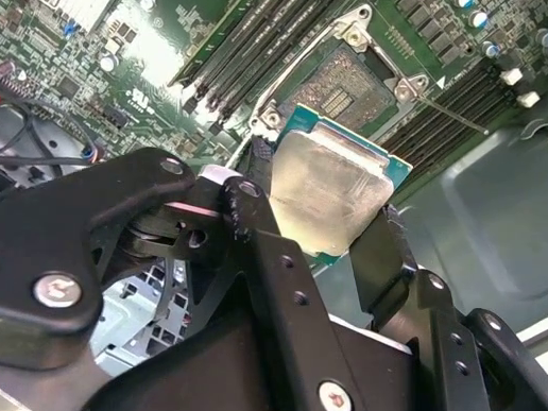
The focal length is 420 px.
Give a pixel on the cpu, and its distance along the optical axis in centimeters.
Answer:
[327,186], 14.1 centimeters

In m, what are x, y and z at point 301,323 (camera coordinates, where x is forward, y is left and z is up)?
(0.072, -0.005, -0.020)

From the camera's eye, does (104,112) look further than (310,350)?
Yes

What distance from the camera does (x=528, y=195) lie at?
9.03 inches

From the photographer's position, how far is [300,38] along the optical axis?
0.252 m

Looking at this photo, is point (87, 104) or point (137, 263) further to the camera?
point (87, 104)

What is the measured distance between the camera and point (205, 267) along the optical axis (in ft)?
0.360

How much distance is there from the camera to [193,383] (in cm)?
6.1

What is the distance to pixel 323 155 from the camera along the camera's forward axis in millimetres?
136

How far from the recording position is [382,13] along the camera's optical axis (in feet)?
0.800

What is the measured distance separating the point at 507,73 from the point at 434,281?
184mm

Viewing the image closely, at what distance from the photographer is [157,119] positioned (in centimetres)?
28.6

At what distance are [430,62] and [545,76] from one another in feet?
0.244

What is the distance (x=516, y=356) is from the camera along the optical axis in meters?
0.098

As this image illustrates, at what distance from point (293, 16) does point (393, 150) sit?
108 millimetres

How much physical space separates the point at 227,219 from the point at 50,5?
0.218 m

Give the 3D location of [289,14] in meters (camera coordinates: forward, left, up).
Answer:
(0.245, -0.009, 0.110)
